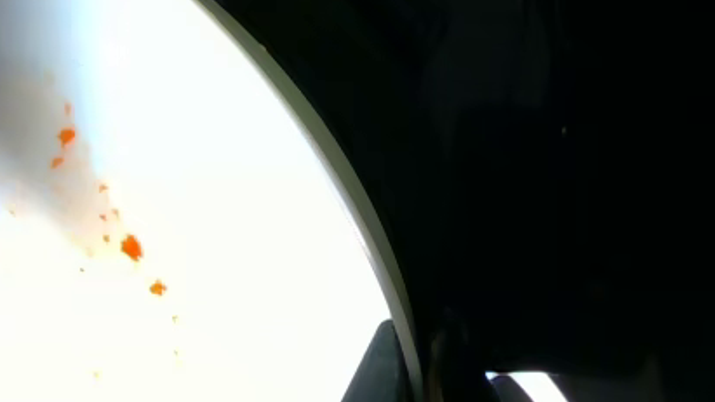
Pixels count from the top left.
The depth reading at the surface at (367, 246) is 90 mm.
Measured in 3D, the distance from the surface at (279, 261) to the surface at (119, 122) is 39 mm.
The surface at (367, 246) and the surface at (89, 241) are 65 mm apart.
